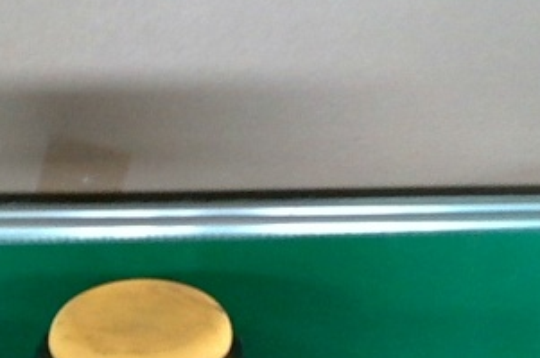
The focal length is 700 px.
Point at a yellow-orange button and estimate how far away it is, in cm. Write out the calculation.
Pixel: (137, 333)
Edges: (49, 334), (232, 334)
Size in the image = 232 - 49 = 183 px
Actual size ≈ 3.9 cm
Depth = focal length × actual size / size in the image = 700 × 3.9 / 183 = 14.9 cm
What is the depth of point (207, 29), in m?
0.238
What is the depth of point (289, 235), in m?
0.177
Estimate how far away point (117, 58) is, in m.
0.239
